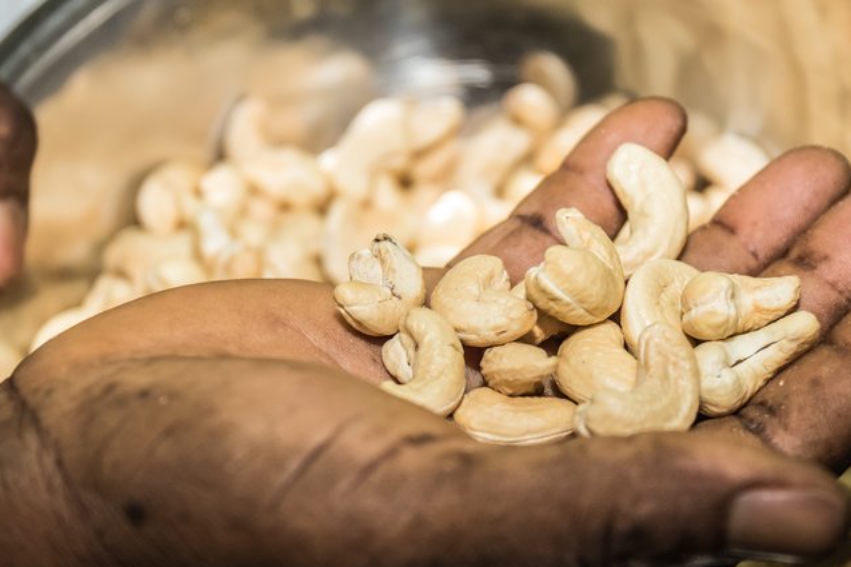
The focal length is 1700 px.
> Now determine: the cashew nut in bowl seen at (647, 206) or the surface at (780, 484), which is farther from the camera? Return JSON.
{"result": "cashew nut in bowl seen at (647, 206)"}
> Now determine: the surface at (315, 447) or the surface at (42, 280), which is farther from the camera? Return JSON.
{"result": "surface at (42, 280)"}
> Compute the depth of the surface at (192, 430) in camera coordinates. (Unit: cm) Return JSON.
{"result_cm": 27.8}
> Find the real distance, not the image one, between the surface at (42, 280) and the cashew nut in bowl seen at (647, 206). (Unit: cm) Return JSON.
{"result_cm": 17.9}
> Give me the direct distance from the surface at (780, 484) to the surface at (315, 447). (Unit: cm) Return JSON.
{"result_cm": 7.3}
